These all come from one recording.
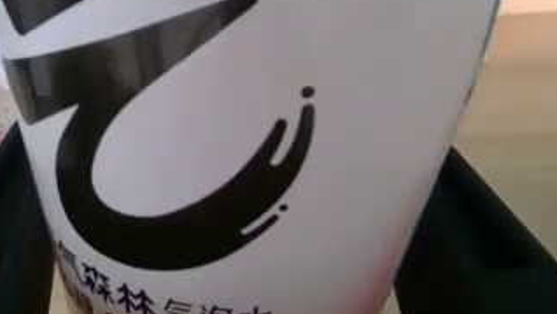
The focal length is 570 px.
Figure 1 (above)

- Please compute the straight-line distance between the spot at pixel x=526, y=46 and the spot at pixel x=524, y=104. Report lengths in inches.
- 3.9 in
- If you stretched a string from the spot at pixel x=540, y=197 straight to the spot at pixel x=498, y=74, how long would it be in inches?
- 6.6 in
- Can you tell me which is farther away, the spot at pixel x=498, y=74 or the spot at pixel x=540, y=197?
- the spot at pixel x=498, y=74
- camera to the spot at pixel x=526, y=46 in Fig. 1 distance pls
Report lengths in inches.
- 21.3 in
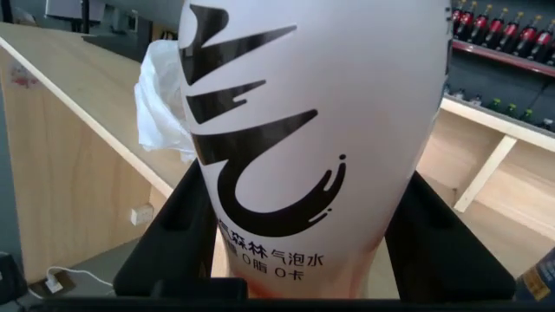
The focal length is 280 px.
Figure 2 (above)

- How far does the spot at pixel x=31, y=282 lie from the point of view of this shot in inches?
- 46.4 in
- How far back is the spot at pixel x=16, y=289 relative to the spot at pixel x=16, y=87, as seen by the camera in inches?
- 9.7 in
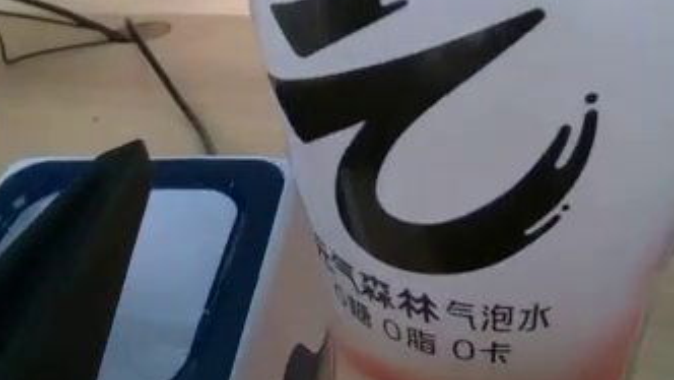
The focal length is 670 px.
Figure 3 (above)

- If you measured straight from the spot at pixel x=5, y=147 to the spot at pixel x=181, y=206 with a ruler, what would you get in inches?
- 10.0 in
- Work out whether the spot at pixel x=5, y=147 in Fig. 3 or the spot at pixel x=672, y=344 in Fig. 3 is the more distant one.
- the spot at pixel x=5, y=147 in Fig. 3
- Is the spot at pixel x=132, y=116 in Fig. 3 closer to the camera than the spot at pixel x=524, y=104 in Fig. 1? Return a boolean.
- true
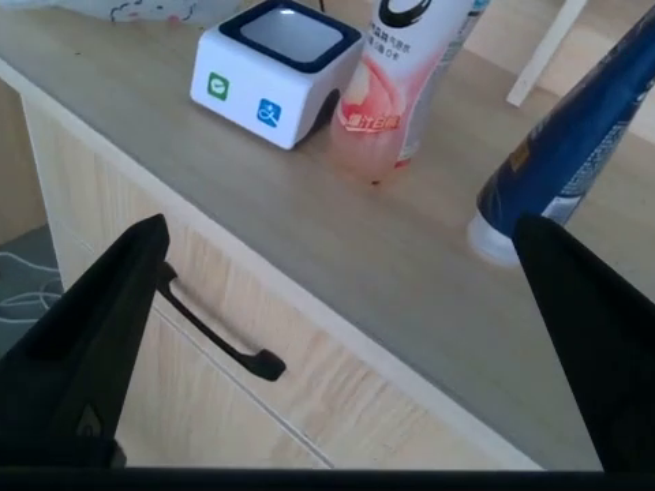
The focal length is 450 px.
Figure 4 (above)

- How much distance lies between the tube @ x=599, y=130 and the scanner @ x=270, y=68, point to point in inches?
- 7.9 in
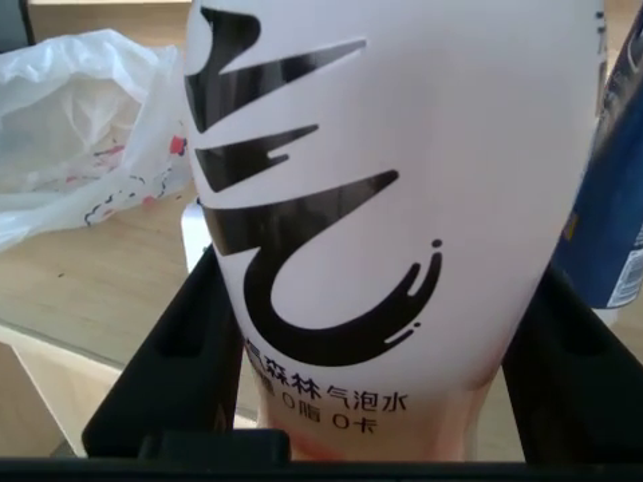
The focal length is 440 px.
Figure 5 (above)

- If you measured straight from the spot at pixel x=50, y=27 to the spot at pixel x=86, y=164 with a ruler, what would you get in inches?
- 19.5 in
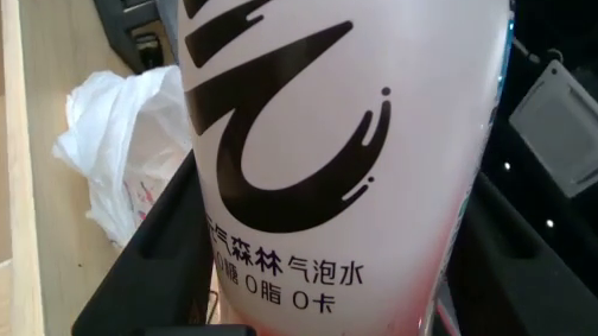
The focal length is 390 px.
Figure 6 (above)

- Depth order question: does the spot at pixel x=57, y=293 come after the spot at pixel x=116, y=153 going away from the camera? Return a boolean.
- false
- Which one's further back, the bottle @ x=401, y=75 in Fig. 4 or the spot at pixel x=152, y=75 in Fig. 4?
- the spot at pixel x=152, y=75 in Fig. 4
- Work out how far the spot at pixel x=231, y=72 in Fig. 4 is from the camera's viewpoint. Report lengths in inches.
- 12.3 in
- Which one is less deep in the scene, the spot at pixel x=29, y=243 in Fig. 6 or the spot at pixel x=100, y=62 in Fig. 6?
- the spot at pixel x=29, y=243 in Fig. 6
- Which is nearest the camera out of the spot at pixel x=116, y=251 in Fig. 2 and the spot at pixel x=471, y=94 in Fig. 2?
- the spot at pixel x=116, y=251 in Fig. 2
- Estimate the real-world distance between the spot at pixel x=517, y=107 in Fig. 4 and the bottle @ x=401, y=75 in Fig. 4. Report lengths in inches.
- 11.5 in
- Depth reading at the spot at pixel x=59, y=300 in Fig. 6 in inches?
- 11.2 in
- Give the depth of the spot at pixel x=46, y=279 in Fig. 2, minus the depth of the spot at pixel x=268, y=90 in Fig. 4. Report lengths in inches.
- 35.2 in
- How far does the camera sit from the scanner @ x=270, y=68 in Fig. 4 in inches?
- 11.8 in
